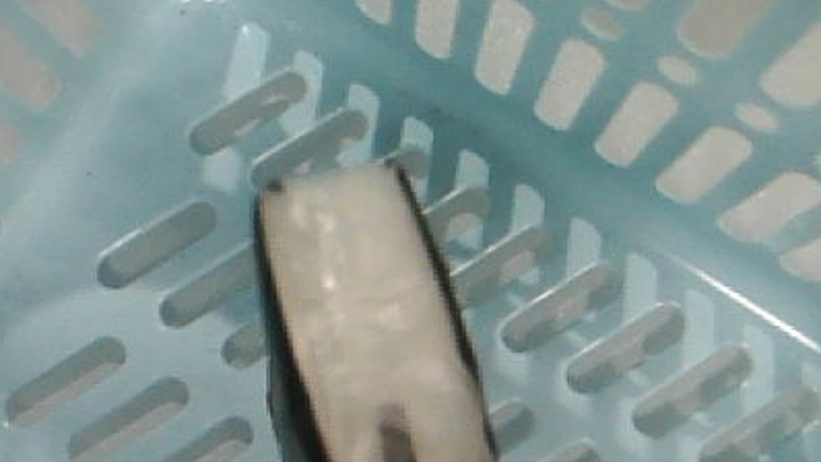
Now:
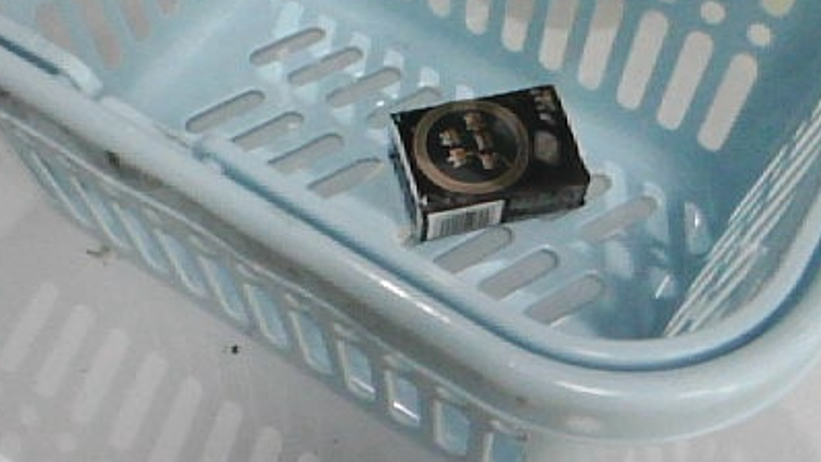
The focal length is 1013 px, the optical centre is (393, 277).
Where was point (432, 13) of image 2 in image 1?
[478, 83]
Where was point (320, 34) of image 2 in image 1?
[300, 86]
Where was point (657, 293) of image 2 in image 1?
out of view
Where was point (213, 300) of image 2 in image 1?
out of view
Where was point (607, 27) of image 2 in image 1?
[788, 204]
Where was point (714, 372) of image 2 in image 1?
out of view
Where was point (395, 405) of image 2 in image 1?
out of view
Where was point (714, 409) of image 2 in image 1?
out of view
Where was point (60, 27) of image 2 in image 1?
out of view
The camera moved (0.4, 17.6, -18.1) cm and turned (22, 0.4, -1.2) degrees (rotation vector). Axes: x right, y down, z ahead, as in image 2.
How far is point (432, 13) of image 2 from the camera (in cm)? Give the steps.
In image 1: (478, 83)
Lens distortion: small
Corrected for the turn = (478, 83) rotated by (-22, -0.4, 1.2) degrees = (471, 479)
Shift in y = 479 - 13 = 466 px
Pixels from centre = 479 - 277 = 202 px
Depth = (focal length * move down - pixels from centre * move ahead) / shift = (1013 * 17.6 - 202 * (-18.1)) / 466 = (17828.8 - (-3656.2)) / 466 = 21485 / 466 = 46.1 cm
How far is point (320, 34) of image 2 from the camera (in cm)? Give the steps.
In image 1: (300, 86)
Lens distortion: small
Corrected for the turn = (300, 86) rotated by (-22, -0.4, 1.2) degrees = (293, 478)
Shift in y = 478 - 34 = 444 px
Pixels from centre = 478 - 277 = 201 px
Depth = (focal length * move down - pixels from centre * move ahead) / shift = (1013 * 17.6 - 201 * (-18.1)) / 444 = (17828.8 - (-3638.1)) / 444 = 21466.9 / 444 = 48.3 cm
